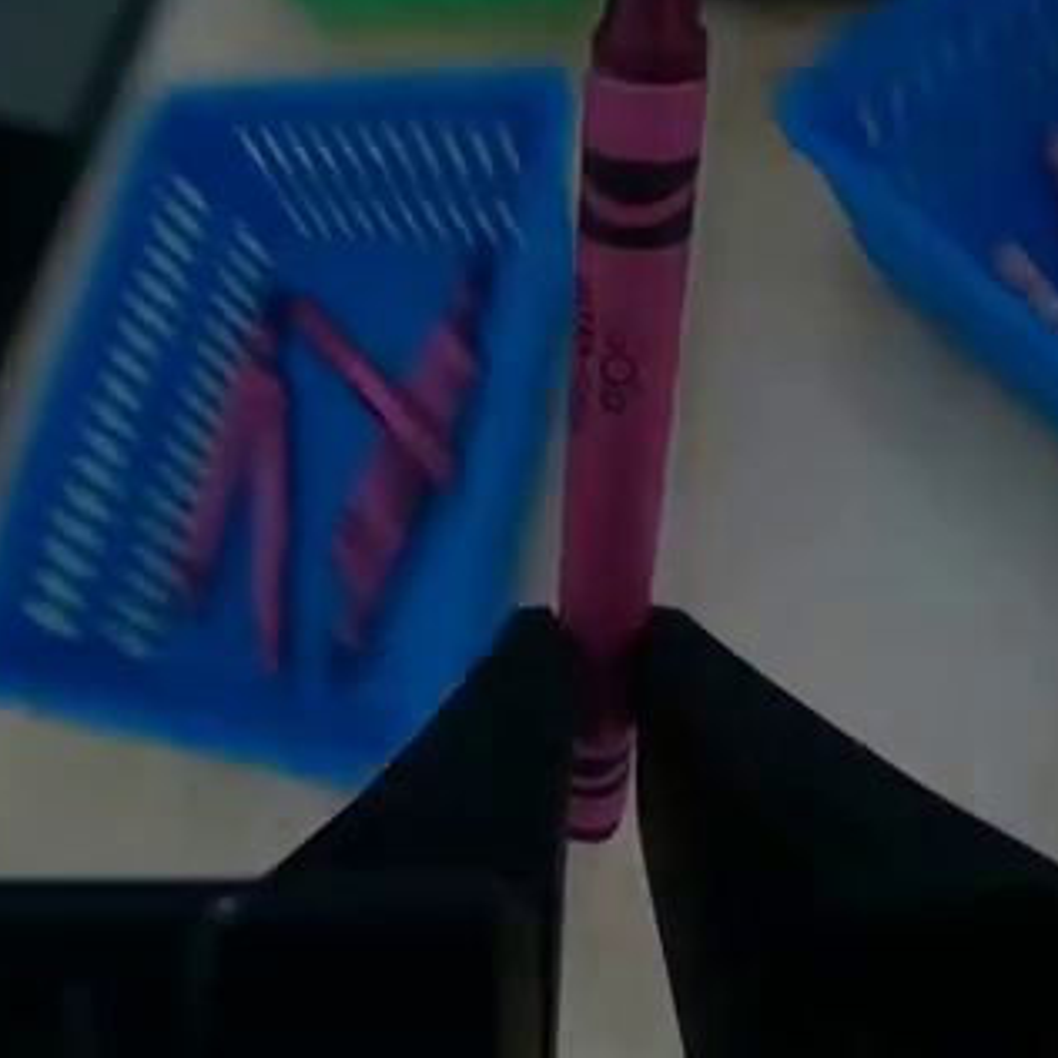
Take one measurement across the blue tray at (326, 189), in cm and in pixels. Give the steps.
Actual size: about 15.2 cm
Edges: (207, 747), (370, 77)
Size in pixels = sqrt((370 - 207)^2 + (747 - 77)^2) = 690 px
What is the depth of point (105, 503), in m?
0.259
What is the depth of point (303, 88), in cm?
25.7
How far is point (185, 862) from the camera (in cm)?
26.0
